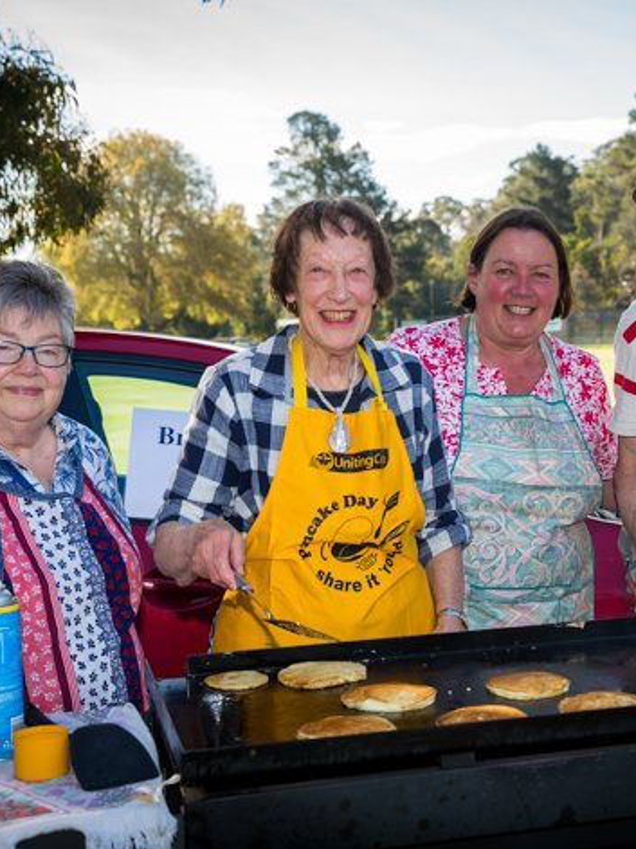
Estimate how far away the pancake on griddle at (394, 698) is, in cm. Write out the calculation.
Opposite edges: (340, 697), (436, 697)
True span ≈ 18.9 cm
Span in pixels = 436 - 340 = 96 px
Focal length ≈ 1030 px
Distance from the camera = focal length * true span / span in pixels = 1030 * 18.9 / 96 = 202.8 cm
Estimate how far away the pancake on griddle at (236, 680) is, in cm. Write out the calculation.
Opposite edges: (204, 683), (269, 680)
True span ≈ 13.4 cm
Span in pixels = sqrt((269 - 204)^2 + (683 - 680)^2) = 65 px
Distance from the camera = focal length * true span / span in pixels = 1030 * 13.4 / 65 = 212.3 cm
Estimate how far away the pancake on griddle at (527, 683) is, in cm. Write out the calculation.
Opposite edges: (485, 686), (569, 686)
True span ≈ 17.1 cm
Span in pixels = 569 - 485 = 84 px
Distance from the camera = focal length * true span / span in pixels = 1030 * 17.1 / 84 = 209.7 cm
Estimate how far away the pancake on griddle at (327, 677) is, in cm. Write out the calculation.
Opposite edges: (277, 678), (367, 672)
True span ≈ 18.9 cm
Span in pixels = sqrt((367 - 277)^2 + (678 - 672)^2) = 90 px
Distance from the camera = focal length * true span / span in pixels = 1030 * 18.9 / 90 = 216.3 cm
